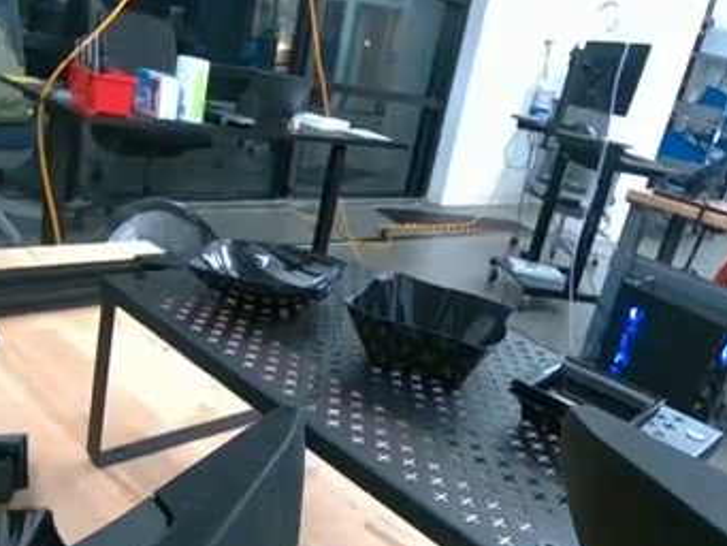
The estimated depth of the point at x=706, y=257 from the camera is 358.8cm.
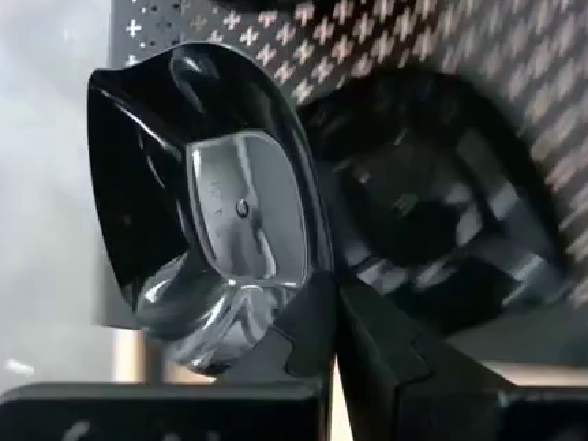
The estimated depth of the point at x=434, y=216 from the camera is 28.1cm.
